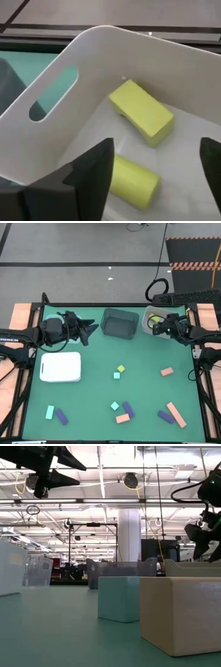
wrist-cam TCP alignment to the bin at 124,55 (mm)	left by 22, then up by 40
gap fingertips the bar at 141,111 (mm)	70
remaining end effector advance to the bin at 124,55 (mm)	91
